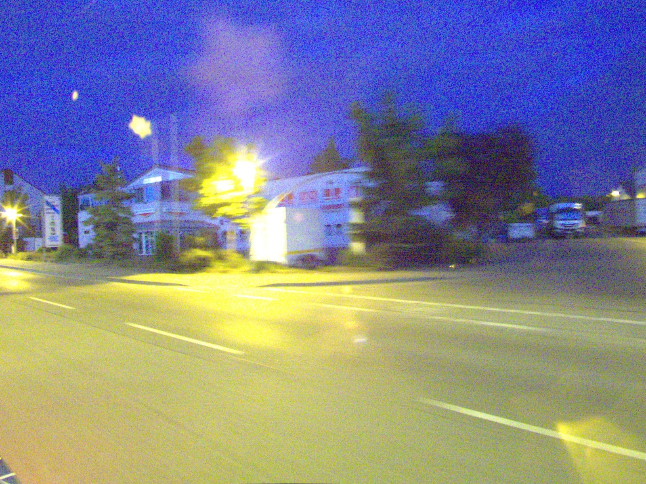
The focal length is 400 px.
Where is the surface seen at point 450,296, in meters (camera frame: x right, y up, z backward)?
(3.07, -1.28, -10.01)

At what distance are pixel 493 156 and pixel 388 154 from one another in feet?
25.0

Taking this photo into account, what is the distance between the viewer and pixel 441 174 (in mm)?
15841

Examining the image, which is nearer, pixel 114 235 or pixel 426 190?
pixel 426 190

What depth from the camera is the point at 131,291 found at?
1225 cm

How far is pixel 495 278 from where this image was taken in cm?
1304

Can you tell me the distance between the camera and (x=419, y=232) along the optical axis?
52.2 feet

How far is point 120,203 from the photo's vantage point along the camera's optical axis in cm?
2266

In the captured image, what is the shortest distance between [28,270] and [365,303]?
22.4 m

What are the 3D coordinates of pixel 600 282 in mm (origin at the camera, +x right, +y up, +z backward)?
(7633, -1104, -11737)

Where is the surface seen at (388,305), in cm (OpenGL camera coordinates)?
(143, -135, -901)

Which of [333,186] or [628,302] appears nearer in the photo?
[628,302]

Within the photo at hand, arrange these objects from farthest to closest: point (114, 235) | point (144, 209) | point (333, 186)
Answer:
point (144, 209), point (333, 186), point (114, 235)

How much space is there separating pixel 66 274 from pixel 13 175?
185 feet

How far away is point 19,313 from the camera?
828cm

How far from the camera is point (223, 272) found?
1601 cm

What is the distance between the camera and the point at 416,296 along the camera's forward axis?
10117 millimetres

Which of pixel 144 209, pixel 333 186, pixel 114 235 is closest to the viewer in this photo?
pixel 114 235

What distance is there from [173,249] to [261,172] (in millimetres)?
5935

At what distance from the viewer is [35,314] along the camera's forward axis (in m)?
8.25

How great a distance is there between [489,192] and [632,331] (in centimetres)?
1387

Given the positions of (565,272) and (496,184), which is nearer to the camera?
(565,272)

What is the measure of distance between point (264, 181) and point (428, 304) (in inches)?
364
